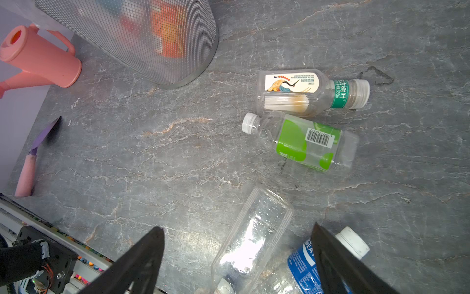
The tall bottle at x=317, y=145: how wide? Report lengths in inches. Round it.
About 2 in across.
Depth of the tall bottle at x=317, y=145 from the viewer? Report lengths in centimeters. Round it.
The camera is 22 cm from the tall bottle at x=317, y=145.
